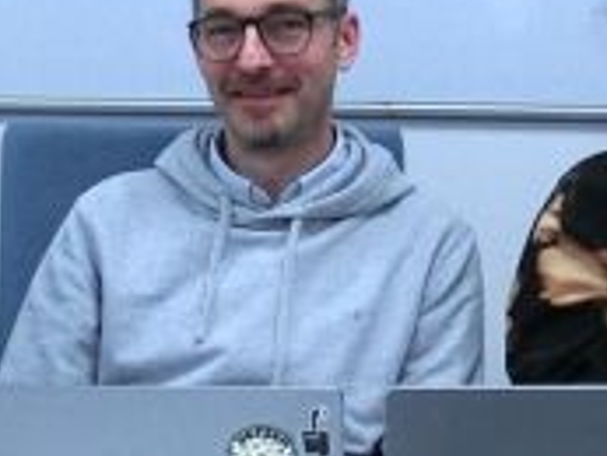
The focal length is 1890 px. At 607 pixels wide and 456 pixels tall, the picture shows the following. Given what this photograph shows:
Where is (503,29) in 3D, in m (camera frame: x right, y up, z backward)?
(0.29, 0.29, -2.74)

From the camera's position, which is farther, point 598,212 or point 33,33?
point 33,33

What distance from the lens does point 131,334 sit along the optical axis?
2.10 metres

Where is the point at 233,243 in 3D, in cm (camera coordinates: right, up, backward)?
(-8, -2, -211)

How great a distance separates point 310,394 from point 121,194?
94cm

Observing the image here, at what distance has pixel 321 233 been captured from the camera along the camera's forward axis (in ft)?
6.89

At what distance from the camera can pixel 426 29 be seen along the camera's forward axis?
276 centimetres

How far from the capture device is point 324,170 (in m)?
2.10

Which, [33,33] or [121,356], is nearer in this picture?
[121,356]

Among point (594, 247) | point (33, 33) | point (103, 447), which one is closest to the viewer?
point (103, 447)

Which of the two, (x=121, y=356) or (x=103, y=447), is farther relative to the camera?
(x=121, y=356)

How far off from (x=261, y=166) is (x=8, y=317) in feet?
1.28

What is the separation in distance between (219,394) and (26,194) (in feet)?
3.57

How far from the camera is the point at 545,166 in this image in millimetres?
2790

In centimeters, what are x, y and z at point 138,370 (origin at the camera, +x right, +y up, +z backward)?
(-18, -16, -210)

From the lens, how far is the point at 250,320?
2.07m

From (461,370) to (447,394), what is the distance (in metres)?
0.82

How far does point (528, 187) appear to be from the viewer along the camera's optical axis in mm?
2793

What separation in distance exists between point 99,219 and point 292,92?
0.27 m

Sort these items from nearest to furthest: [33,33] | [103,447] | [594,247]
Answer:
[103,447]
[594,247]
[33,33]

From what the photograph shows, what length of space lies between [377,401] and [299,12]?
1.39ft

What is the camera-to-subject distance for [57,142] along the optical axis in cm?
230

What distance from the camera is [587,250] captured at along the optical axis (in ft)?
6.65
